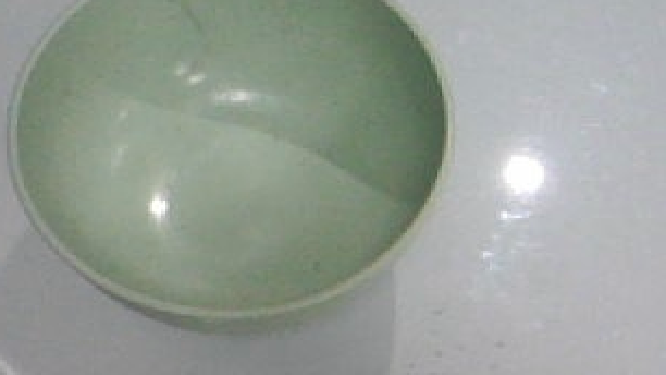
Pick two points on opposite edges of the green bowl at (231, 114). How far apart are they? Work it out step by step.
Physical span ≈ 12.9 cm
Edge pixels: (11, 135), (447, 135)
Apparent span = 447 - 11 = 436 px
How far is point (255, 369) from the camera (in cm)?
35.4
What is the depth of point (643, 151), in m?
0.397
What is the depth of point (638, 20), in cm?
42.4
